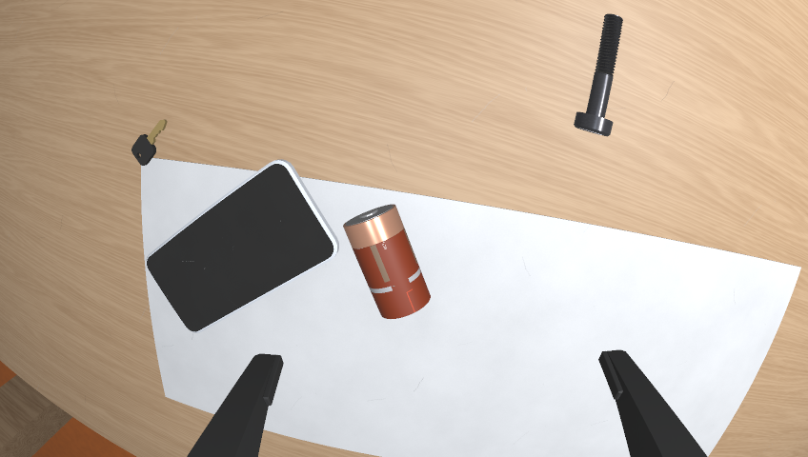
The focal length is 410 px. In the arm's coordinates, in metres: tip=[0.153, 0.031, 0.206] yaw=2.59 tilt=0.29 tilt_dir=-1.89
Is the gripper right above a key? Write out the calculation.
Key: at (147, 144)
Going straight down, the gripper lands at: (444, 233)
Error right in the picture ≈ -0.213 m
Error up in the picture ≈ 0.063 m
Picture right, in the arm's axes = (cos(yaw), sin(yaw)) = (cos(2.59), sin(2.59)) = (-0.852, 0.524)
Picture up, in the arm's axes = (-sin(yaw), cos(yaw)) = (-0.524, -0.852)
Move = error right · picture right + error up · picture up = -0.213 · (-0.852, 0.524) + 0.063 · (-0.524, -0.852) = (0.148, -0.165) m
New position = tip + move = (0.153, 0.031) + (0.148, -0.165) = (0.301, -0.134) m
Distance to move = √(0.148² + (-0.165)²) = 0.222 m
Lined up (within 0.02 m)? 0.222 ≥ 0.02, so no
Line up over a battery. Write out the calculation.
Battery: at (388, 262)
Going straight down, the gripper lands at: (444, 233)
Error right in the picture ≈ -0.032 m
Error up in the picture ≈ -0.008 m
Picture right, in the arm's axes = (cos(yaw), sin(yaw)) = (cos(2.59), sin(2.59)) = (-0.852, 0.524)
Picture up, in the arm's axes = (-sin(yaw), cos(yaw)) = (-0.524, -0.852)
Move = error right · picture right + error up · picture up = -0.032 · (-0.852, 0.524) + (-0.008) · (-0.524, -0.852) = (0.031, -0.010) m
New position = tip + move = (0.153, 0.031) + (0.031, -0.010) = (0.184, 0.021) m
Distance to move = √(0.031² + (-0.010)²) = 0.033 m
Lined up already (within 0.02 m)? 0.033 ≥ 0.02, so no
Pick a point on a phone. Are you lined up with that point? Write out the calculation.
Phone: at (243, 248)
Going straight down, the gripper lands at: (444, 233)
Error right in the picture ≈ -0.133 m
Error up in the picture ≈ -0.011 m
Picture right, in the arm's axes = (cos(yaw), sin(yaw)) = (cos(2.59), sin(2.59)) = (-0.852, 0.524)
Picture up, in the arm's axes = (-sin(yaw), cos(yaw)) = (-0.524, -0.852)
Move = error right · picture right + error up · picture up = -0.133 · (-0.852, 0.524) + (-0.011) · (-0.524, -0.852) = (0.119, -0.060) m
New position = tip + move = (0.153, 0.031) + (0.119, -0.060) = (0.272, -0.029) m
Distance to move = √(0.119² + (-0.060)²) = 0.133 m
Lined up (within 0.02 m)? 0.133 ≥ 0.02, so no
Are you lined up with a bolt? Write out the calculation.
Bolt: at (602, 80)
Going straight down, the gripper lands at: (444, 233)
Error right in the picture ≈ 0.089 m
Error up in the picture ≈ 0.097 m
Picture right, in the arm's axes = (cos(yaw), sin(yaw)) = (cos(2.59), sin(2.59)) = (-0.852, 0.524)
Picture up, in the arm's axes = (-sin(yaw), cos(yaw)) = (-0.524, -0.852)
Move = error right · picture right + error up · picture up = 0.089 · (-0.852, 0.524) + 0.097 · (-0.524, -0.852) = (-0.127, -0.036) m
New position = tip + move = (0.153, 0.031) + (-0.127, -0.036) = (0.026, -0.005) m
Distance to move = √((-0.127)² + (-0.036)²) = 0.132 m
Lined up (within 0.02 m)? 0.132 ≥ 0.02, so no
